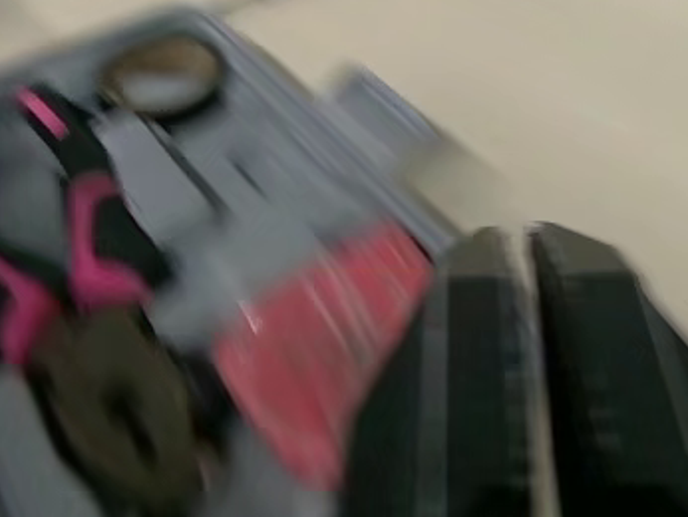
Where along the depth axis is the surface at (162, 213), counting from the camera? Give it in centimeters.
approximately 22.4cm

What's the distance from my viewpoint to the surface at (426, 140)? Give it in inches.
approximately 9.1in

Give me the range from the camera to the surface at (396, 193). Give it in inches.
approximately 8.4in

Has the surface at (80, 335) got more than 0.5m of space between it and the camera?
no

